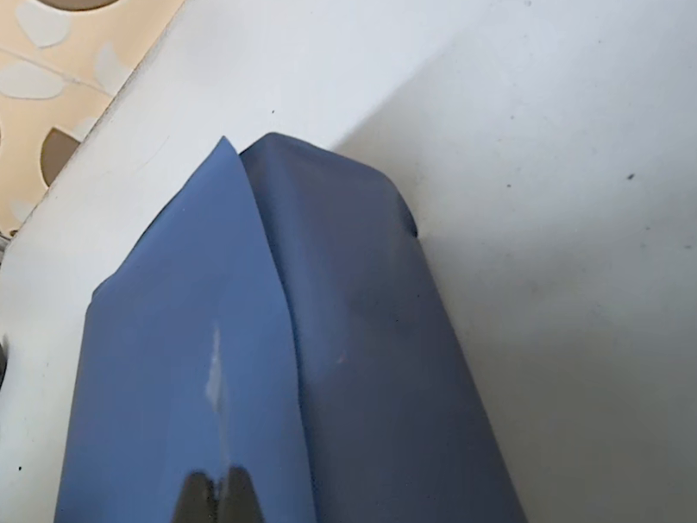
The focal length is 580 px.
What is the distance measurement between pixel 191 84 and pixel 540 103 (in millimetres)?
289

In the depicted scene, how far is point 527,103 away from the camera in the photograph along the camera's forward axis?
0.20m

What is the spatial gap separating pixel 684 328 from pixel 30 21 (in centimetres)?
56.3

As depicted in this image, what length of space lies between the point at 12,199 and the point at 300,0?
1.807 ft

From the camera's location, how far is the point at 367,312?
0.510 feet

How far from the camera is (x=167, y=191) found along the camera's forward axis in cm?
39.0

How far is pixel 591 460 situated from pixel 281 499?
0.267 feet

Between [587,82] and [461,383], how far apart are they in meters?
0.09

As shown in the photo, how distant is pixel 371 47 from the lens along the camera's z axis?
0.27 m

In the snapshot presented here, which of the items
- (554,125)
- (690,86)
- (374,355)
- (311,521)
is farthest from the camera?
(554,125)

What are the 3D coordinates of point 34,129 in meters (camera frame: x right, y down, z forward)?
(-0.362, -0.142, 0.602)

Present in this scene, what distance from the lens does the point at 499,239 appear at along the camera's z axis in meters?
0.20

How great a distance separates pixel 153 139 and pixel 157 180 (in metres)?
0.05

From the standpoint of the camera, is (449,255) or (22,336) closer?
(449,255)

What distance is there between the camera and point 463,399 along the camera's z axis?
0.18 metres

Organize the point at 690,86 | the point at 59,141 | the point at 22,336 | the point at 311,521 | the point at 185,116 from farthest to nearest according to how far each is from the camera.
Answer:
the point at 59,141, the point at 22,336, the point at 185,116, the point at 690,86, the point at 311,521

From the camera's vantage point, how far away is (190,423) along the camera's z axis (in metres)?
0.15

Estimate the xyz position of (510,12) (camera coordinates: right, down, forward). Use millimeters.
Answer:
(57, -85, 218)

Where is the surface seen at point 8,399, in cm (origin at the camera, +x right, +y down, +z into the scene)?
(-31.5, 12.2, 50.6)

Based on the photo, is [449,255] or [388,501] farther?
[449,255]

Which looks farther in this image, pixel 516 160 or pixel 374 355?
pixel 516 160

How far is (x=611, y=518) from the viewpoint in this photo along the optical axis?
16.1cm

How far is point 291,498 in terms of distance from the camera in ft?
0.41
